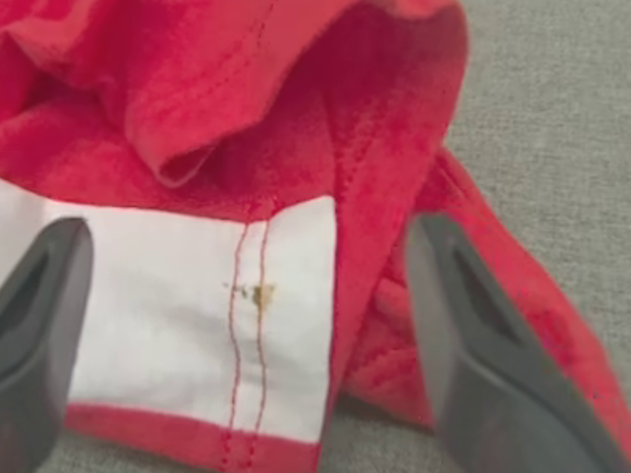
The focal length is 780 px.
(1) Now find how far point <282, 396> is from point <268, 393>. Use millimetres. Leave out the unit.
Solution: 3
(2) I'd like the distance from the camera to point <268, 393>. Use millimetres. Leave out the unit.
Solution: 145
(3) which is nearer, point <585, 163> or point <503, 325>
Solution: point <503, 325>
